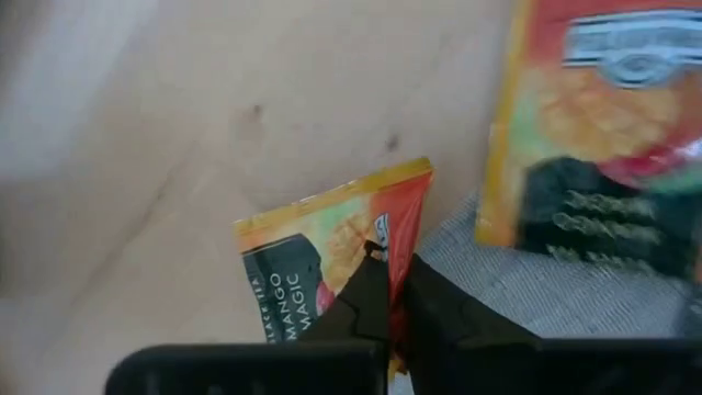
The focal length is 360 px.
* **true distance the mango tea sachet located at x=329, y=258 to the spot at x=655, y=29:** 10.3 centimetres.
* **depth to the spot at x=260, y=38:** 12.5 centimetres.
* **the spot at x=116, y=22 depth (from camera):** 14.1 centimetres.
